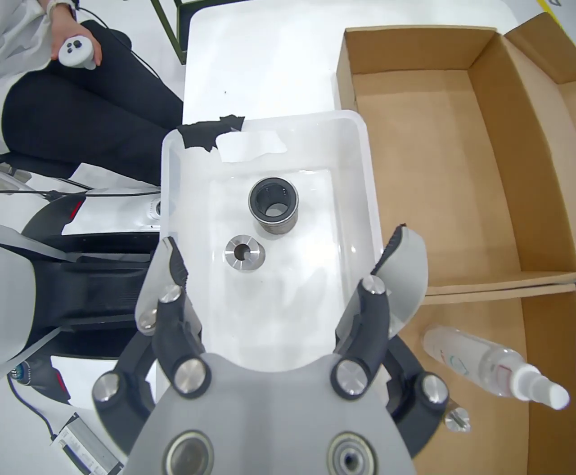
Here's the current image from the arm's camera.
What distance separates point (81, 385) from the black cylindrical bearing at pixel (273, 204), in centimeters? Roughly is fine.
64 centimeters or so.
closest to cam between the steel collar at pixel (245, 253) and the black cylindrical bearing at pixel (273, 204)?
The steel collar, I think.
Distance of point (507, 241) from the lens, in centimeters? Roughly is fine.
Its depth is about 25 centimeters.
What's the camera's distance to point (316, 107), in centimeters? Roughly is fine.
Somewhere near 31 centimeters.
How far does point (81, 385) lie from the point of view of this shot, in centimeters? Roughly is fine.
It's about 46 centimeters away.
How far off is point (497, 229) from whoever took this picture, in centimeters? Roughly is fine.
The depth is 25 centimeters.
